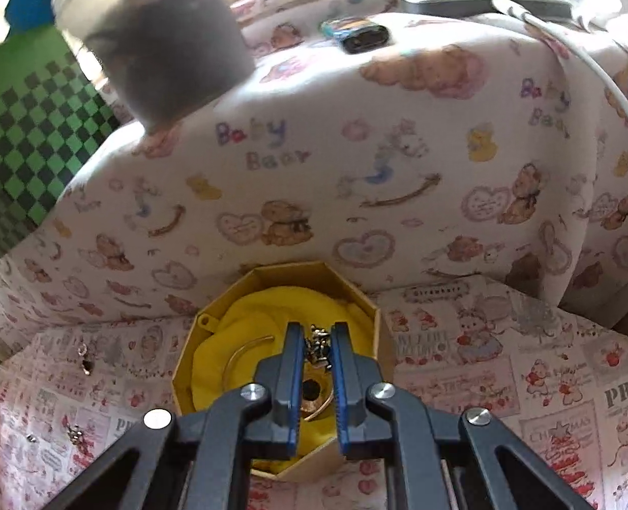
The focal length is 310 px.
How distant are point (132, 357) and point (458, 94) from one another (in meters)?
0.30

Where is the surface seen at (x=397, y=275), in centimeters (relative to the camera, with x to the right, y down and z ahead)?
(5.3, 1.3, 19.1)

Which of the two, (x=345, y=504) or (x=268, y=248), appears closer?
(x=345, y=504)

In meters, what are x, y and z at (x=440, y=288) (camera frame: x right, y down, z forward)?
(0.081, 0.022, 0.189)

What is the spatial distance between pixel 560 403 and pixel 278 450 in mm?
158

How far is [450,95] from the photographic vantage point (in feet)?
0.33

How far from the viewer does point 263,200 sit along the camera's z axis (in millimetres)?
149

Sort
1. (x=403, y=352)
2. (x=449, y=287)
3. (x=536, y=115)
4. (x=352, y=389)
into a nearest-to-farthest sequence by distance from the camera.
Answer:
(x=352, y=389) < (x=536, y=115) < (x=403, y=352) < (x=449, y=287)

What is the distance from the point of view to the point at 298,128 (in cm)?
11.5

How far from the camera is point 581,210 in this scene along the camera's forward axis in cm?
10.9

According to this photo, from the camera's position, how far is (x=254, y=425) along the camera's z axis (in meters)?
0.07

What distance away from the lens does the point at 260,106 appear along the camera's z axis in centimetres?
11.2

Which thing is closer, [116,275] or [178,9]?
[178,9]

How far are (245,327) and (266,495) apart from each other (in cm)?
10.4

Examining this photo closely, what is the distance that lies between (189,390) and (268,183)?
129 millimetres

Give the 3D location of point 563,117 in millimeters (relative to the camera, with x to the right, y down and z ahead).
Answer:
(110, -60, 95)

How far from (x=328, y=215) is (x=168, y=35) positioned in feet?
0.40

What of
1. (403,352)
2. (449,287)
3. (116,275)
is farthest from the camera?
(116,275)

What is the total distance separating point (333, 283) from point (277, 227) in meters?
0.04

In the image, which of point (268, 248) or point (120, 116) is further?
point (120, 116)

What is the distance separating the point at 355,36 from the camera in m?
0.11

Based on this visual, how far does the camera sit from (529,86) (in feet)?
0.30

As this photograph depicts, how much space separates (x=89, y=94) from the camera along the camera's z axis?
7.29 inches
